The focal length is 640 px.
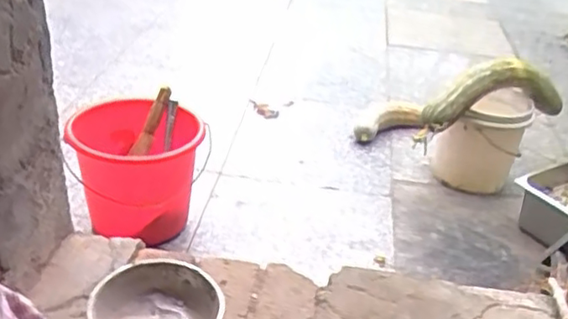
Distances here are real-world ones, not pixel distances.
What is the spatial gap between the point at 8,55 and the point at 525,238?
1449 millimetres

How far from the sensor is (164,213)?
60.32 inches

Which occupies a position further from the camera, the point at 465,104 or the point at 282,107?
the point at 282,107

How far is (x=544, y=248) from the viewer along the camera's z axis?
5.515 ft

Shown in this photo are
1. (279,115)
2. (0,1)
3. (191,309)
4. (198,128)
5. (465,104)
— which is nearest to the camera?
(0,1)

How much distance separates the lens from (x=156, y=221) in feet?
5.037

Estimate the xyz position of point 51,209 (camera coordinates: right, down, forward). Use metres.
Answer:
(-0.422, 0.091, 1.180)

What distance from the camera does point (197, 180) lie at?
1.821 metres

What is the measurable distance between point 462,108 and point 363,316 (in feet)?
3.145

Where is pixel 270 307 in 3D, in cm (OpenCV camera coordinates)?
(-2.4, 26.8, 115.0)

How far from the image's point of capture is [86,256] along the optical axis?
1.215m

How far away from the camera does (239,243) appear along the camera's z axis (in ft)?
5.430

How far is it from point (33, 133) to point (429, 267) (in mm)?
1010

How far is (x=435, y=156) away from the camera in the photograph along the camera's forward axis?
2.186 m

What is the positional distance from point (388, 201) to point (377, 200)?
0.102 ft

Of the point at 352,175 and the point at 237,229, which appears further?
the point at 352,175

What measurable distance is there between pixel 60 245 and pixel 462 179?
1425mm

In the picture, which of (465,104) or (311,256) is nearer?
(311,256)

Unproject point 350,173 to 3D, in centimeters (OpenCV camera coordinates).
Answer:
(21.7, 4.5, 208.5)

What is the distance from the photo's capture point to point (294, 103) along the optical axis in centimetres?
250.2

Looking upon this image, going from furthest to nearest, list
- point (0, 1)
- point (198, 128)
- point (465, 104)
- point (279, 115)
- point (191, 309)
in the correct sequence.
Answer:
point (279, 115), point (465, 104), point (198, 128), point (191, 309), point (0, 1)

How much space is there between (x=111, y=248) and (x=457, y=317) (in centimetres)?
67.3

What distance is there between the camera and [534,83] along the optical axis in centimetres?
201.0
